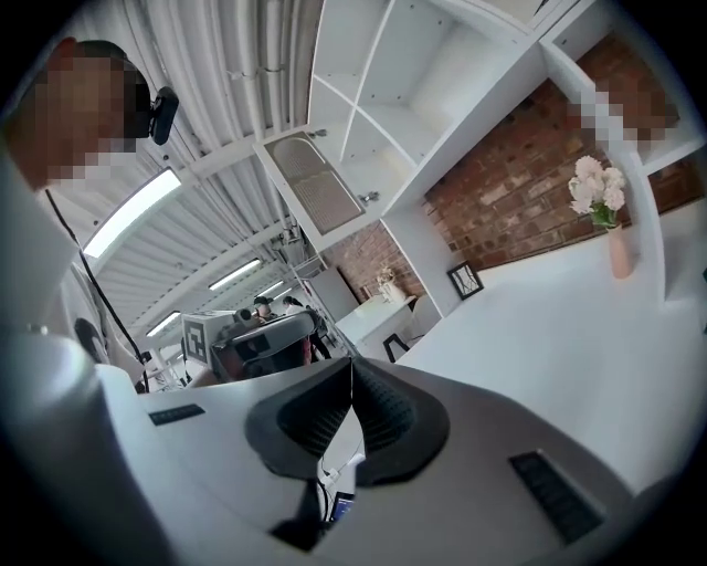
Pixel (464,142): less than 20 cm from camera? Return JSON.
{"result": false}

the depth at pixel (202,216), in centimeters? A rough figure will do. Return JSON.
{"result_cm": 173}

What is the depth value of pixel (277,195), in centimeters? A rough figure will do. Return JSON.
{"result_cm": 190}

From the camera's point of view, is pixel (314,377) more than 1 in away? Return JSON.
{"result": true}

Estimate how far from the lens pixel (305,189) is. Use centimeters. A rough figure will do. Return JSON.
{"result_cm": 61}

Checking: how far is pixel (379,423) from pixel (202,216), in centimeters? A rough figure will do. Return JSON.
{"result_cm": 282}

